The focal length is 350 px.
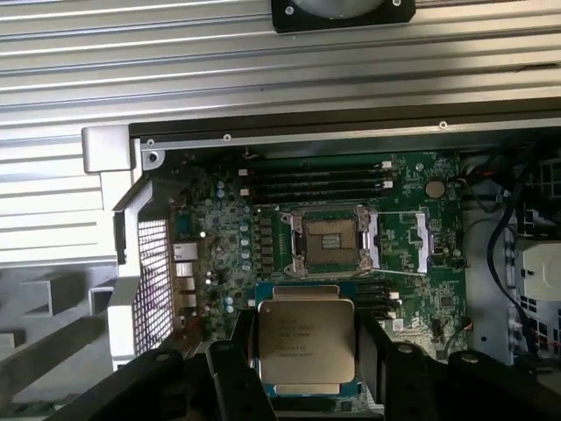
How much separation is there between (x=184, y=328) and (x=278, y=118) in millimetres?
242

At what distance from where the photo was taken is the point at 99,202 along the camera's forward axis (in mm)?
396

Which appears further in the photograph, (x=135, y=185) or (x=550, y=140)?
(x=550, y=140)

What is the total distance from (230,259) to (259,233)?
4.2 cm

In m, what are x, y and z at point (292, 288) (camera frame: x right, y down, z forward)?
(0.005, 0.032, 0.147)

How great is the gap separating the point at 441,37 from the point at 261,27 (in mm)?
205

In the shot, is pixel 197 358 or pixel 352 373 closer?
pixel 197 358

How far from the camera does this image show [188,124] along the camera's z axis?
222 millimetres

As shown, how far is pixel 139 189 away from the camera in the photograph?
0.784 ft

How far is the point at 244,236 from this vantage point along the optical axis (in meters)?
0.374

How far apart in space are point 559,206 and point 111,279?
1.511ft

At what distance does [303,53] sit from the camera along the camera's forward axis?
1.290 feet

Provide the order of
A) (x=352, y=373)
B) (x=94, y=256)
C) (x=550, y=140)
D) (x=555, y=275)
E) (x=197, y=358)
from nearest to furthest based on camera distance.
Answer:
(x=197, y=358)
(x=352, y=373)
(x=555, y=275)
(x=550, y=140)
(x=94, y=256)

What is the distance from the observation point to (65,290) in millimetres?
376

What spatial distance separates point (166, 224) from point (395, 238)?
0.239 metres

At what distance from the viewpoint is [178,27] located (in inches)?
15.59

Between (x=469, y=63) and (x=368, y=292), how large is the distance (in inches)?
11.13

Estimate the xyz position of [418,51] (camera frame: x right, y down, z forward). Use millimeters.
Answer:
(158, -186, 390)

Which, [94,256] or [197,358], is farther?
[94,256]

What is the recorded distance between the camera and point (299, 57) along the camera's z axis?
15.49 inches

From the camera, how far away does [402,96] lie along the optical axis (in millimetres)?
391

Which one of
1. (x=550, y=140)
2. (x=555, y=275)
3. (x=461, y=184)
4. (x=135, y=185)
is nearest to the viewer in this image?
(x=135, y=185)

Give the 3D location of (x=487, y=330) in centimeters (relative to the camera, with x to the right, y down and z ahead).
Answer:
(23.4, 13.0, 38.5)
